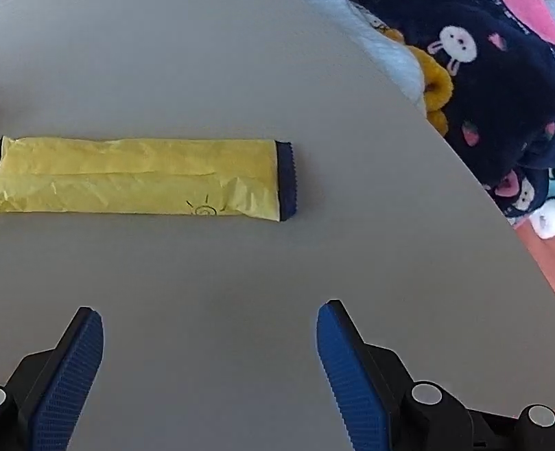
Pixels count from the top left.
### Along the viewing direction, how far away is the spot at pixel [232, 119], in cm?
Its depth is about 21.3 centimetres.

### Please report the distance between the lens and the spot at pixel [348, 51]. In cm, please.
Its depth is about 26.0 centimetres.

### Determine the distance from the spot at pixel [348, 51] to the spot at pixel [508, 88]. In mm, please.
approx 189 millimetres

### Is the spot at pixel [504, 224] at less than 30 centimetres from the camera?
yes

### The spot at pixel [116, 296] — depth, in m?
About 0.159 metres.

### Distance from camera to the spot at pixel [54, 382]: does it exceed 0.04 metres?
yes

